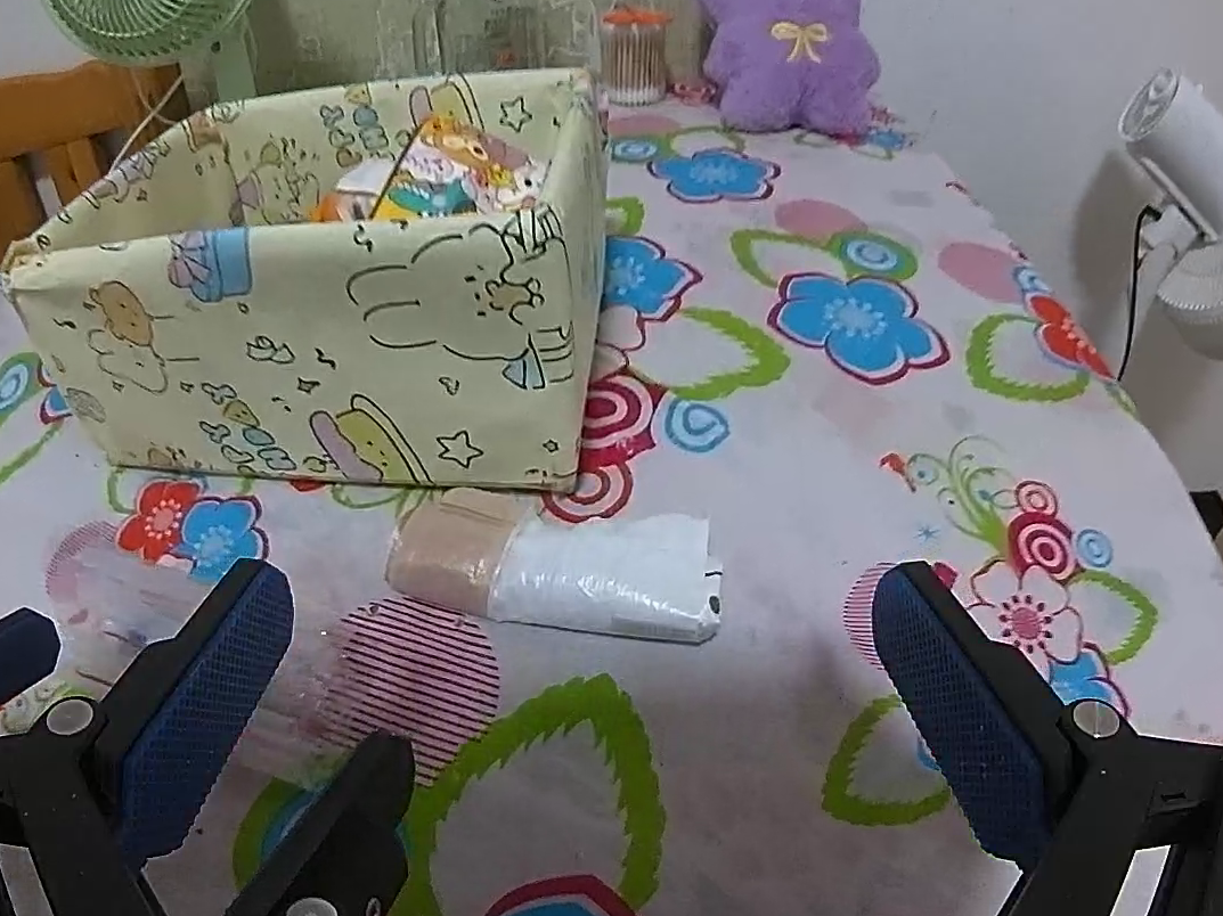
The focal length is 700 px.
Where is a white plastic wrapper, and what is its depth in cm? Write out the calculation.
Position in the image: (554, 573)
Opposite edges: (548, 627), (561, 521)
Span in pixels = sqrt((561 - 548)**2 + (627 - 521)**2) = 107 px
True span ~ 3.0 cm
Depth = focal length * true span / span in pixels = 700 * 3.0 / 107 = 19.6 cm
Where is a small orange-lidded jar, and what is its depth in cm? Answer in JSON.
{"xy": [633, 56], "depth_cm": 53.3}
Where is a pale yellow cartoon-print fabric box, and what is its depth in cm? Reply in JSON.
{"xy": [348, 326], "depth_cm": 18.4}
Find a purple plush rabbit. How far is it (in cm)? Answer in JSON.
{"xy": [787, 14], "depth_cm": 45.9}
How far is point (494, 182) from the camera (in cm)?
22.9
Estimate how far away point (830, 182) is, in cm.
41.6
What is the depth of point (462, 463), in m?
0.212
